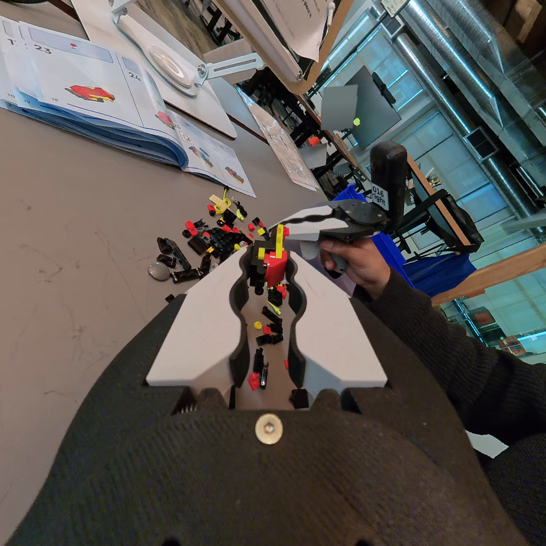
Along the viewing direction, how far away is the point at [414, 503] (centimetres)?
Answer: 4.1 centimetres.
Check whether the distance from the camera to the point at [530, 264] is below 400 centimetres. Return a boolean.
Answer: True
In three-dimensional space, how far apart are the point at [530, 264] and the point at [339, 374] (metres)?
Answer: 3.088 metres.
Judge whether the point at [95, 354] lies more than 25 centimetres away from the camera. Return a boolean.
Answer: False
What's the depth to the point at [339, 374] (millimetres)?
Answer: 65 millimetres.
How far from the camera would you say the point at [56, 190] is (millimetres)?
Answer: 149 millimetres.
